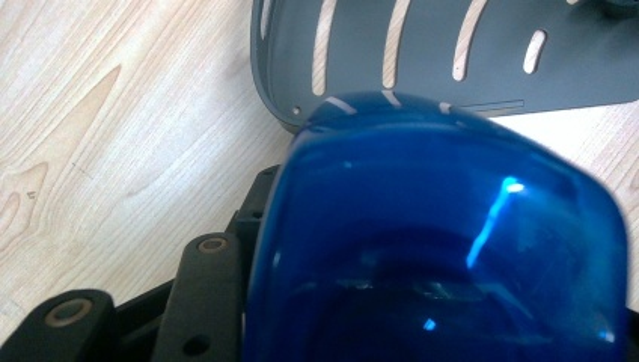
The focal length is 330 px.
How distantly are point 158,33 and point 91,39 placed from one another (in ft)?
0.131

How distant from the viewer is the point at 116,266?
19.3 centimetres

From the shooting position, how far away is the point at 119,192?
19.1cm

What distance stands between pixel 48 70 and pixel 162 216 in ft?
0.353

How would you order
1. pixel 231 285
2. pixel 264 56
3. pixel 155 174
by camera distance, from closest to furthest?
1. pixel 231 285
2. pixel 264 56
3. pixel 155 174

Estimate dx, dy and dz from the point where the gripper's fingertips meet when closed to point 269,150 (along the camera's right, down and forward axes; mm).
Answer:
(-39, -24, 78)

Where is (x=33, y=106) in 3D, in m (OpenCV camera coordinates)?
(-0.167, -0.044, 0.190)

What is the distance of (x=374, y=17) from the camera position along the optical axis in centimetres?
18.5

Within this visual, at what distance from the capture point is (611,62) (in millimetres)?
185

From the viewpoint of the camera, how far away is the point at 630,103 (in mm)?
187

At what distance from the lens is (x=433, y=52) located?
186mm

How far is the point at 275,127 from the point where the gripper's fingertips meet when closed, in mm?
93

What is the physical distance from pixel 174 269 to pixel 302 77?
135mm

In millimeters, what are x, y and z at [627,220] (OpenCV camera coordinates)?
(181, 24, 189)

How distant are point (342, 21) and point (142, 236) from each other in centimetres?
17.1

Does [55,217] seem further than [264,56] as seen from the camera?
Yes

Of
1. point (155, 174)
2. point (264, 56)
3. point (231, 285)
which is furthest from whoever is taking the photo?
point (155, 174)

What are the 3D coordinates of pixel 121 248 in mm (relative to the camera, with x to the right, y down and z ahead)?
(-117, 40, 193)

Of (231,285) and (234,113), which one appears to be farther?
(234,113)

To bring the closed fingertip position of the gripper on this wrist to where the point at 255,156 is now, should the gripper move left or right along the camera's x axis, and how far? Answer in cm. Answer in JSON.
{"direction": "left", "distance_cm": 4.7}

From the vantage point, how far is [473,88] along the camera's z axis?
186 mm

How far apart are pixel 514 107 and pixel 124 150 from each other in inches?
8.98

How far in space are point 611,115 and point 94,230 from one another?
0.310 metres

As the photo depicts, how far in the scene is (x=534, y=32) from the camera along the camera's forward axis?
185 mm

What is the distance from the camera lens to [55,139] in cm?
19.0

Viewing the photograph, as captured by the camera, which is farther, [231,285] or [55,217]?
[55,217]

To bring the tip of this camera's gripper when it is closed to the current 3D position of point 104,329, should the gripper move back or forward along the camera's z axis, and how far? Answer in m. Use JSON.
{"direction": "back", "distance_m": 0.058}
